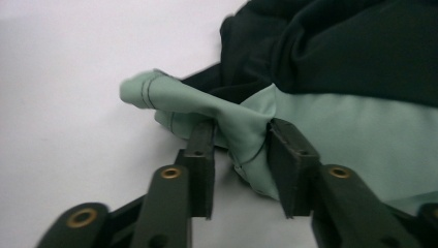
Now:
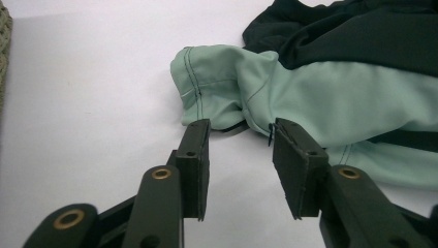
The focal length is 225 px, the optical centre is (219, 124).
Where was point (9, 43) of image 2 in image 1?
out of view
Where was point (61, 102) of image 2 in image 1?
[14, 129]
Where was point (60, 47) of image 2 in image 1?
[16, 58]
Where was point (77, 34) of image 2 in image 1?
[38, 42]
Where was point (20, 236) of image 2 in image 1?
out of view
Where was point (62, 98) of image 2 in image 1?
[16, 124]
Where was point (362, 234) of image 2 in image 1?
on the gripper
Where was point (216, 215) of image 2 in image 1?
out of view
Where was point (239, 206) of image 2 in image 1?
out of view
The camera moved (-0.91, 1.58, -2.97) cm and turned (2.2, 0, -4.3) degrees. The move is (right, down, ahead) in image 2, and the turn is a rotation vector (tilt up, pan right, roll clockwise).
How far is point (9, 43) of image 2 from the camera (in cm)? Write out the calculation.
Match in image 1: out of view, so can't triangulate
Depth by eye ≈ 21.7 cm
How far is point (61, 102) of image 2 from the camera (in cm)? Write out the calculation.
Match in image 1: (14, 129)
Lens distortion: small
Corrected for the turn = (14, 129) rotated by (-2.2, 0, 4.3) degrees = (14, 122)
Parallax in x = 14 − 61 = -47 px
Pixels from centre = 14 − 219 = -205 px
Depth = (focal length × move right − pixels from centre × move ahead) / parallax = (225 × (-0.91) − (-205) × (-2.97)) / (-47) = (-204.75 − 608.85) / (-47) = -813.6 / (-47) = 17.3 cm
